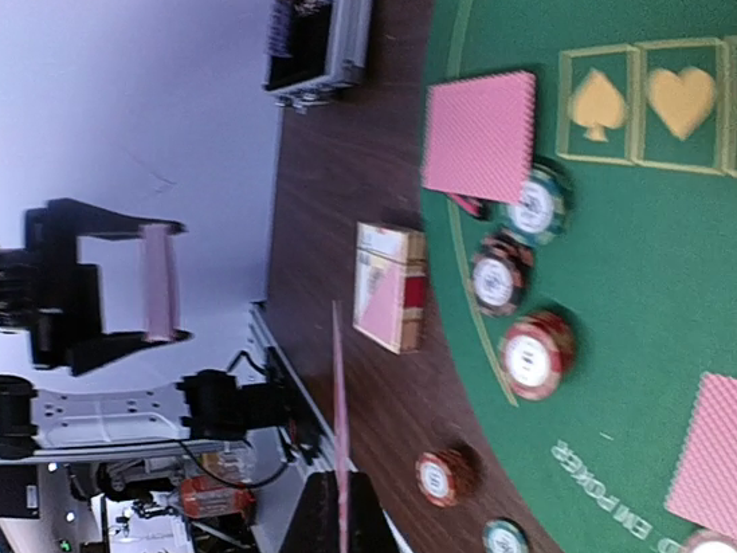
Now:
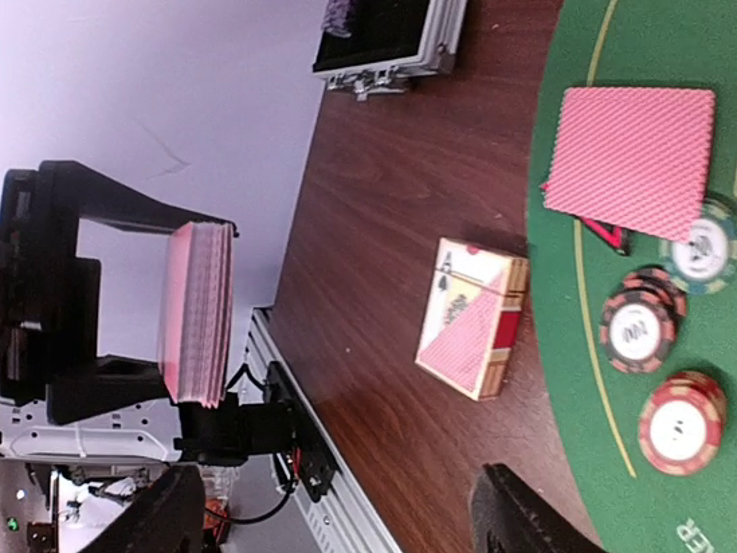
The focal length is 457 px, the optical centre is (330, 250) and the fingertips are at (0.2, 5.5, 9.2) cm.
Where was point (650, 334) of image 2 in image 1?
[503, 283]
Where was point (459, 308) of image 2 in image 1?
[379, 279]
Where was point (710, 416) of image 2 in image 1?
[550, 347]
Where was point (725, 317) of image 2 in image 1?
[560, 263]
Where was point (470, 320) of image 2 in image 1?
[386, 287]
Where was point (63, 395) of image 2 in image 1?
[81, 352]
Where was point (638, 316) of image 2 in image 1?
[493, 268]
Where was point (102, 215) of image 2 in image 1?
[92, 231]
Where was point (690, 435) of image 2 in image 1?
[536, 364]
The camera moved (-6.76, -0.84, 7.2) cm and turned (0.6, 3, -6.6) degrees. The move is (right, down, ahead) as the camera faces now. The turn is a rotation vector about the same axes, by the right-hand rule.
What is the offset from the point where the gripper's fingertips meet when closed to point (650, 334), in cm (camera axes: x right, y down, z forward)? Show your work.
In image 1: (503, 283)
Lens distortion: too large to triangulate
Estimated depth ≈ 17.2 cm
Right of the camera ≈ 14.8 cm
Down from the camera ≈ 3.9 cm
From the fingertips = (right, down, depth) - fingertips = (14.8, 3.9, 17.2) - (0.2, 5.5, 9.2) = (14.6, -1.6, 8.0) cm
Between the fingers? no
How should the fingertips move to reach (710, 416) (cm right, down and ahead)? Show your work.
In image 1: (550, 347)
Lens distortion: too large to triangulate
Estimated depth ≈ 13.4 cm
Right of the camera ≈ 15.8 cm
Down from the camera ≈ 6.9 cm
From the fingertips = (right, down, depth) - fingertips = (15.8, 6.9, 13.4) - (0.2, 5.5, 9.2) = (15.6, 1.4, 4.2) cm
Between the fingers? no
